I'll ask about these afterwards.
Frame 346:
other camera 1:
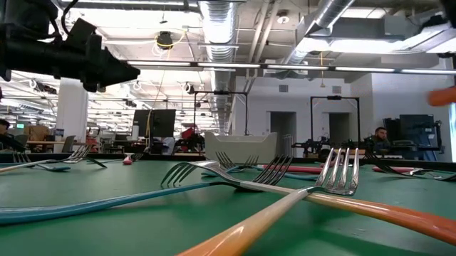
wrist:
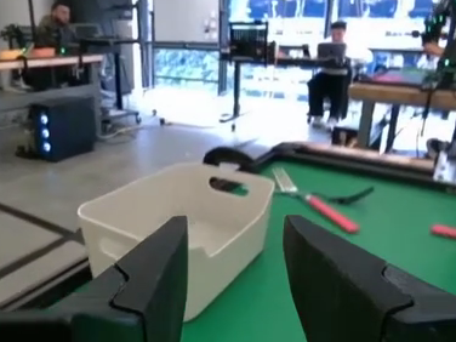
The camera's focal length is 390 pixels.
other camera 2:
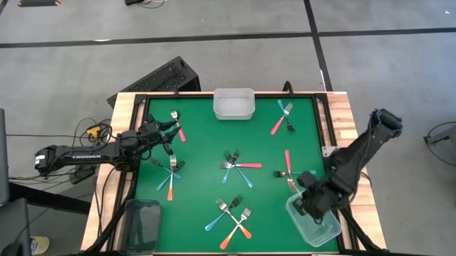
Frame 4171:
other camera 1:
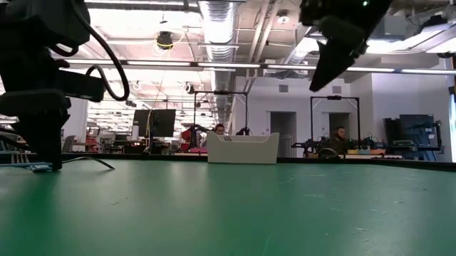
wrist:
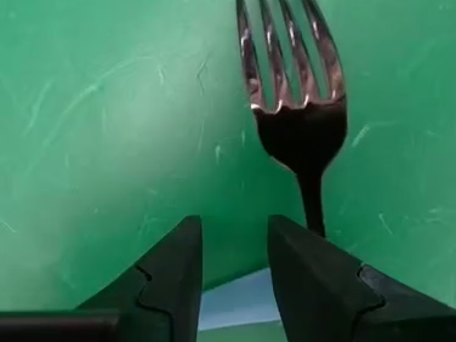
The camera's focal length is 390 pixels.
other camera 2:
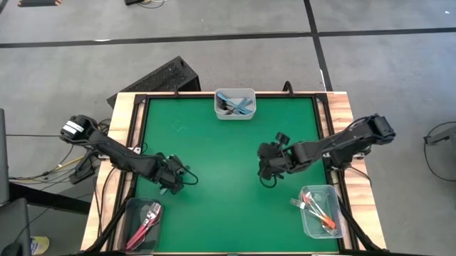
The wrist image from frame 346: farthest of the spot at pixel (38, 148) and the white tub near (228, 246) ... The spot at pixel (38, 148).
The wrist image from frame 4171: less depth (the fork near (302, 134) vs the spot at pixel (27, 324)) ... The spot at pixel (27, 324).
